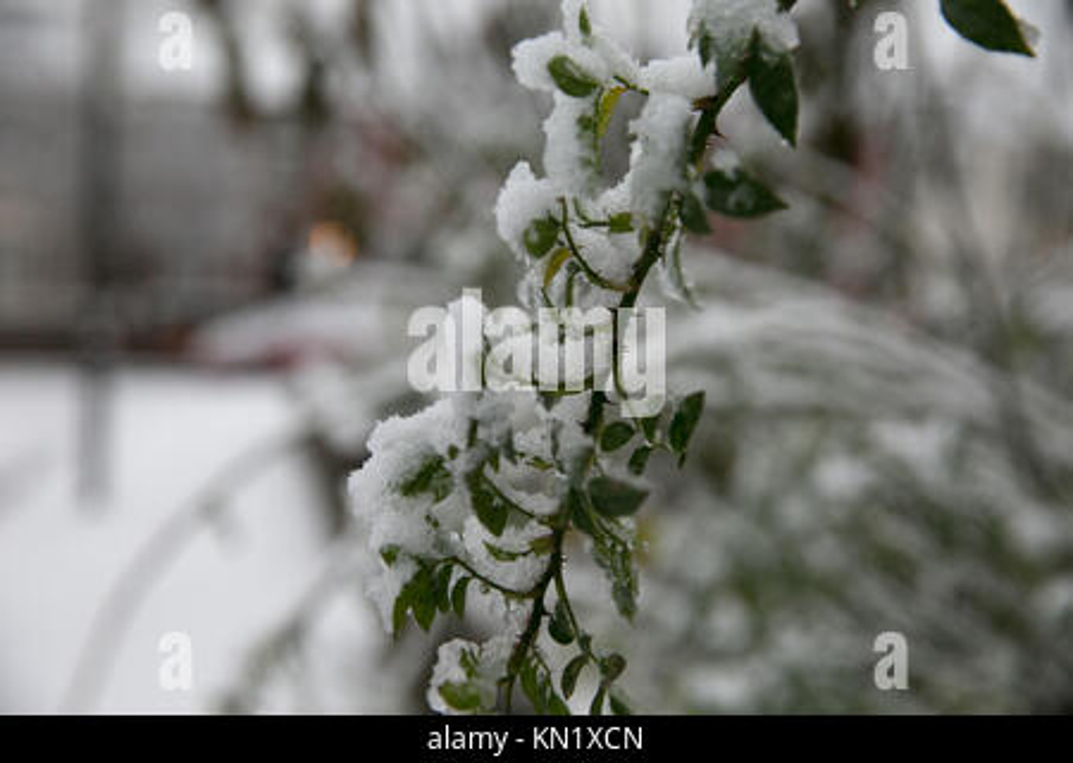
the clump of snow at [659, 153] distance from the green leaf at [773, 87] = 4 centimetres
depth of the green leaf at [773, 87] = 46 centimetres
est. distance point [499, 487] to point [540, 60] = 12 centimetres
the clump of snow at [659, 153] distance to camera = 46 centimetres
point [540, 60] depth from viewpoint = 48 centimetres
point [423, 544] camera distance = 49 centimetres
